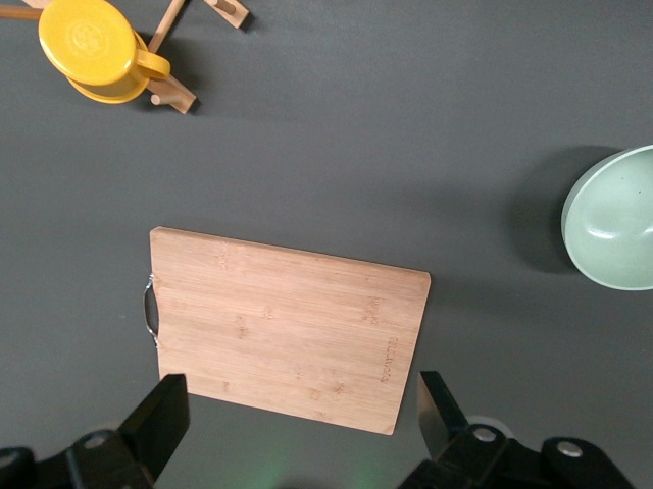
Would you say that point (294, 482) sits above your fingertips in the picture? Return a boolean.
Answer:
False.
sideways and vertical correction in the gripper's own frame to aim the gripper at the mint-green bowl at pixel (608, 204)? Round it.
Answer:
28cm right, then 9cm up.
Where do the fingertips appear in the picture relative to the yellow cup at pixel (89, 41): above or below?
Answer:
Below.
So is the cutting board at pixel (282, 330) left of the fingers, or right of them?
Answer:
Left.
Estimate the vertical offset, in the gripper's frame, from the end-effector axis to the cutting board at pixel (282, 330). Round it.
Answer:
7cm down.
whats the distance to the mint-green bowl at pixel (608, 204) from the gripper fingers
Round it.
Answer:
37cm.
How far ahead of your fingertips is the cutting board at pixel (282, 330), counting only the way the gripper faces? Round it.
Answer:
32cm.
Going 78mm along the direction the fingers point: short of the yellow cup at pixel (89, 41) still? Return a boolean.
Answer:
True
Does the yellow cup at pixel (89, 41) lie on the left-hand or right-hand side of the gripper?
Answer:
Left.
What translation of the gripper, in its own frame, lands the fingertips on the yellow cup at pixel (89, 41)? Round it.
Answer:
18cm left, then 21cm up, then 16cm forward.
